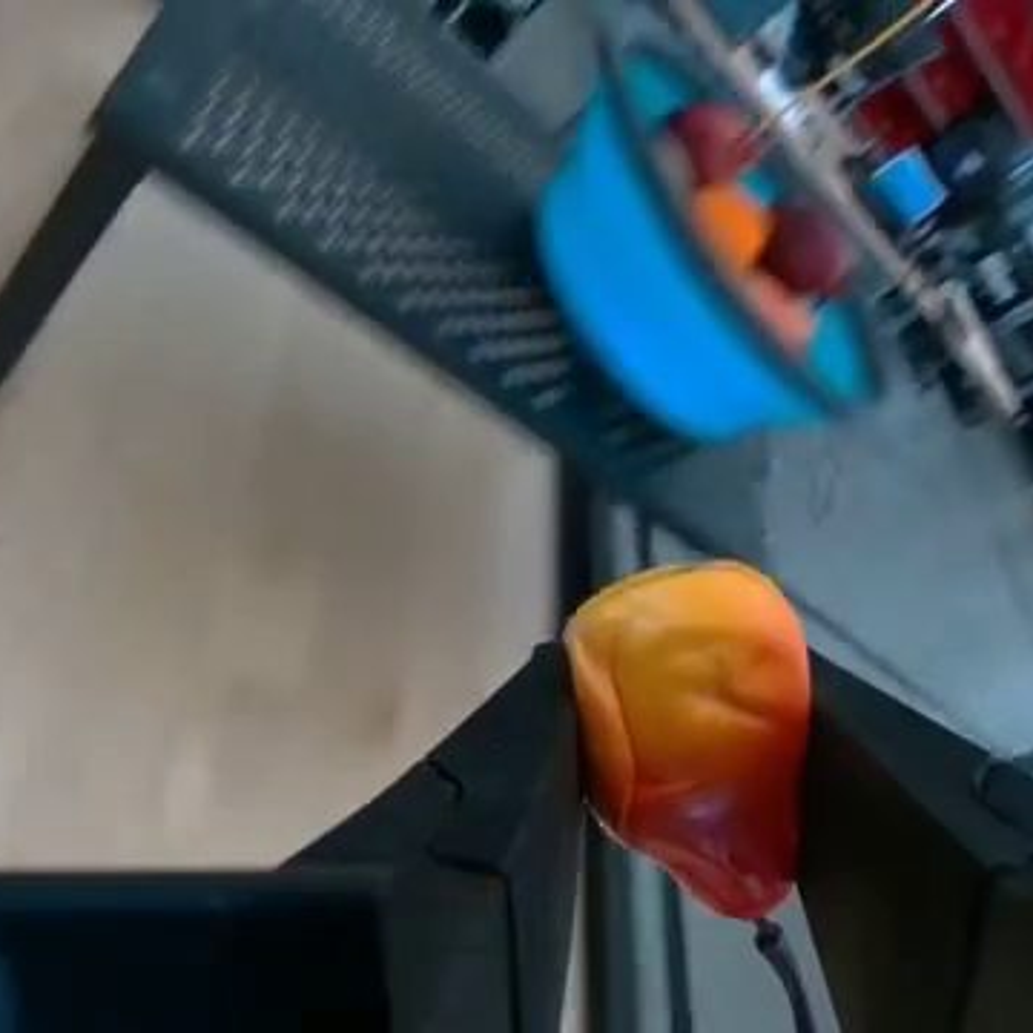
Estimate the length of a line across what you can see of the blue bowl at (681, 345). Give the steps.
Real size ≈ 14.8 cm
Edge pixels: (583, 114), (792, 423)
Size in the image = √((792 - 583)² + (423 - 114)²) = 373 px
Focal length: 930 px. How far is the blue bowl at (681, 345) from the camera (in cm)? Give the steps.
Distance = focal length · real size / size in the image = 930 · 14.8 / 373 = 36.9 cm
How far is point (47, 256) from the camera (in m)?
0.28
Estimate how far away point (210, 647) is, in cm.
35.1
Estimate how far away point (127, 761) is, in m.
0.31
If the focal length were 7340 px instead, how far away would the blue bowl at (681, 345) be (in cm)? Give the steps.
Distance = focal length · real size / size in the image = 7340 · 14.8 / 373 = 291.2 cm
